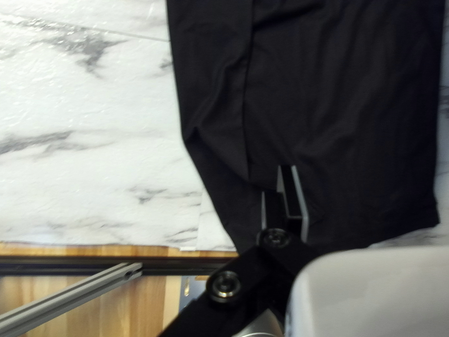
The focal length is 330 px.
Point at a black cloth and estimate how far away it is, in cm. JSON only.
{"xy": [308, 74], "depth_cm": 44.5}
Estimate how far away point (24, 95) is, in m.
0.391
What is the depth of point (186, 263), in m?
0.484
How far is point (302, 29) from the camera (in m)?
0.428
